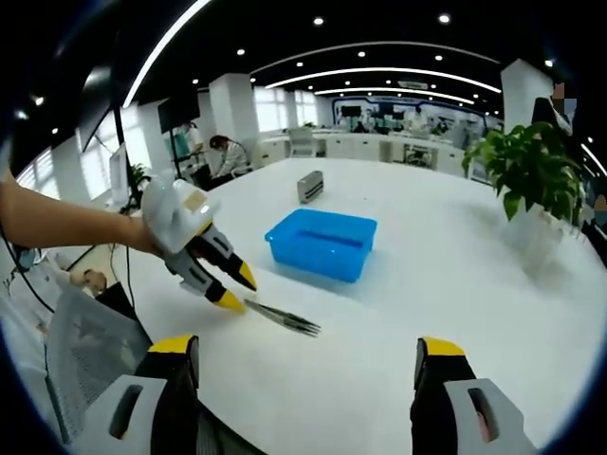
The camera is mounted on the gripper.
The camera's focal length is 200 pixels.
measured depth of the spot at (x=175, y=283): 33cm.
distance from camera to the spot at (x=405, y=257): 33cm.
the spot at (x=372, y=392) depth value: 16cm.
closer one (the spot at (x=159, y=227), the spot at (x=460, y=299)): The spot at (x=159, y=227).
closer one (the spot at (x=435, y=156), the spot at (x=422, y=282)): The spot at (x=422, y=282).
